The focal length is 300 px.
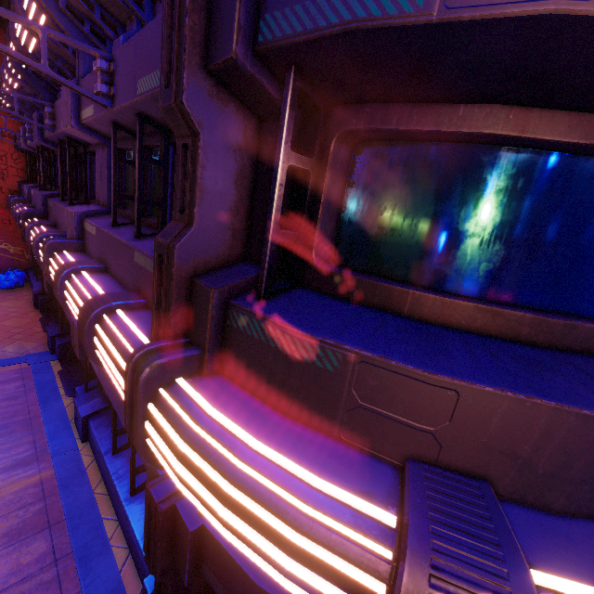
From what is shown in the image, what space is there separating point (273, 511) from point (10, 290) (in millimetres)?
20313

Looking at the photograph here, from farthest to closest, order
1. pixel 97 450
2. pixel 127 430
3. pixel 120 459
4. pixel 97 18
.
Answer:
pixel 97 450 > pixel 120 459 > pixel 97 18 > pixel 127 430

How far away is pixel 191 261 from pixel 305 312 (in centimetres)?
105

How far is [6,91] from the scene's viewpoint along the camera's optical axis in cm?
658

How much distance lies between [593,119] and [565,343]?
4.46 ft

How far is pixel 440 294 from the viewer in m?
2.07

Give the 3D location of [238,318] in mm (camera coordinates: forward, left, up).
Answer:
(2299, 456, -169)

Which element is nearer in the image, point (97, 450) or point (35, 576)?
point (35, 576)

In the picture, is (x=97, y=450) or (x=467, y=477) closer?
(x=467, y=477)

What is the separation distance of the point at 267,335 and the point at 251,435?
2.16 feet

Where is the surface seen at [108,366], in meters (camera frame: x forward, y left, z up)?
(3.07, 1.96, -0.72)

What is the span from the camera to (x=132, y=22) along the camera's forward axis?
4273 millimetres

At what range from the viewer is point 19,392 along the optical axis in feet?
27.9

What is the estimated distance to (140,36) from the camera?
3188 mm

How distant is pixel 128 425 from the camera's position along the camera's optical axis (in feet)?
7.91

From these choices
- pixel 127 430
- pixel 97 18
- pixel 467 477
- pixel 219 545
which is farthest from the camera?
pixel 97 18

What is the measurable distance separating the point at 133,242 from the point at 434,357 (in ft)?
12.9

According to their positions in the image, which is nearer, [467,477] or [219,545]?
[467,477]

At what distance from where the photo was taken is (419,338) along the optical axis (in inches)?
76.6

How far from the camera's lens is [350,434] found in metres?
1.93

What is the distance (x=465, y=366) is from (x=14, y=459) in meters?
9.17

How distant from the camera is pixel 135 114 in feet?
12.7

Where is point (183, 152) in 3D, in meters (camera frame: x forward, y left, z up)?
(2.40, 0.92, 1.17)
